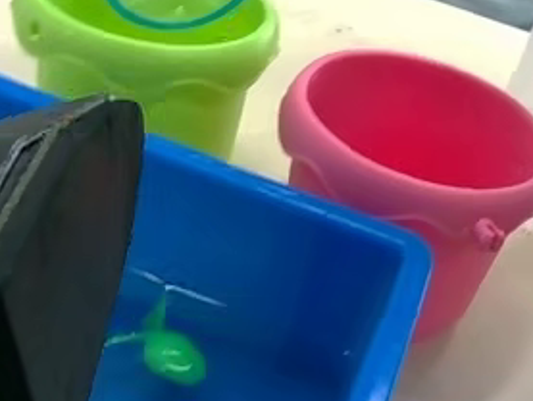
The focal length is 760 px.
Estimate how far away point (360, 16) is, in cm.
62.3
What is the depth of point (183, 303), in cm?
27.1
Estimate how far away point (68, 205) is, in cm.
7.2
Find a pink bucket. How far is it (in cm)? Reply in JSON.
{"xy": [370, 110], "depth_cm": 35.1}
